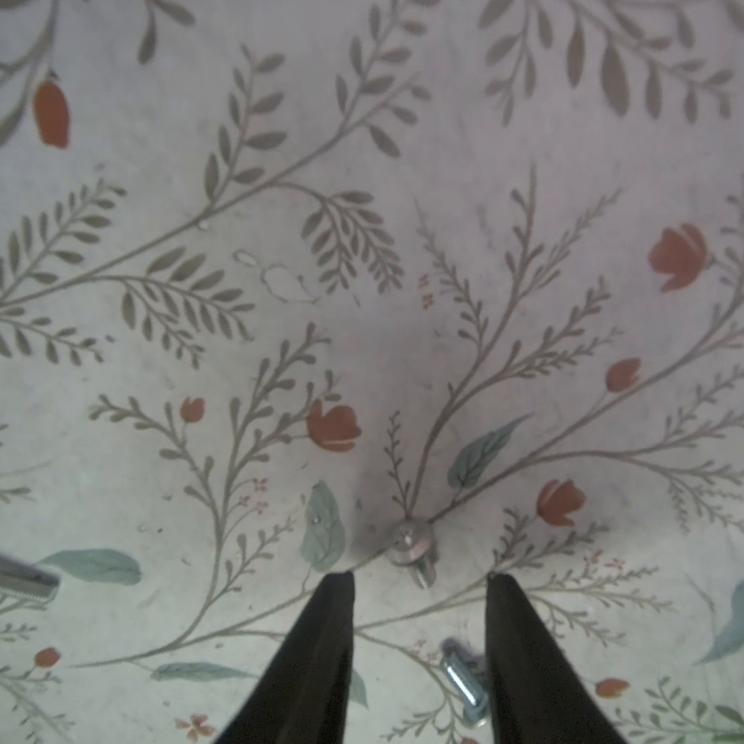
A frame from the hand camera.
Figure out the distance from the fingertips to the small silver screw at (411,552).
1.2 centimetres

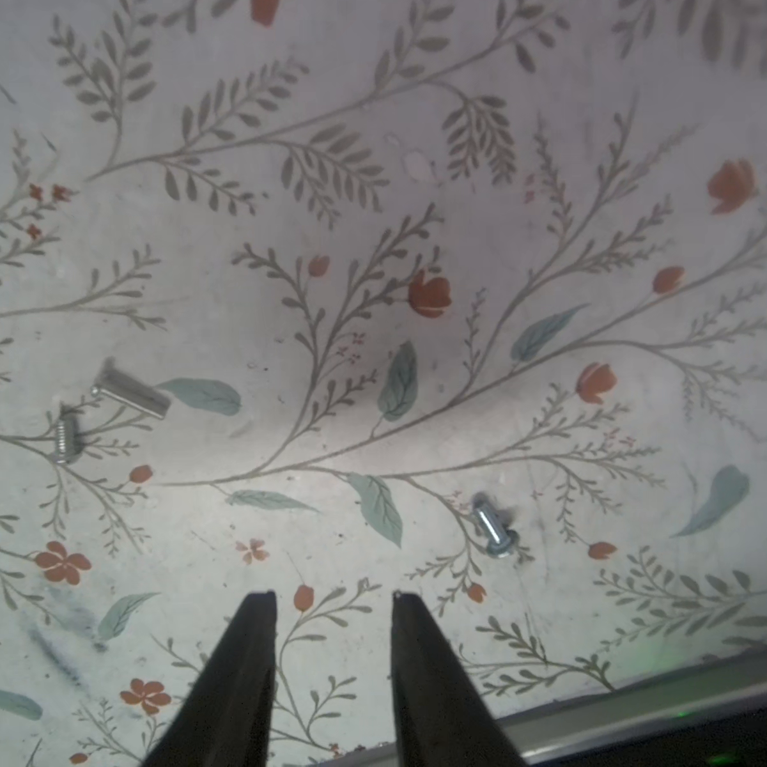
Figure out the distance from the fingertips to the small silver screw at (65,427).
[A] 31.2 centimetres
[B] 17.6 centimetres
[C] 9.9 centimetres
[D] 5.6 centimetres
C

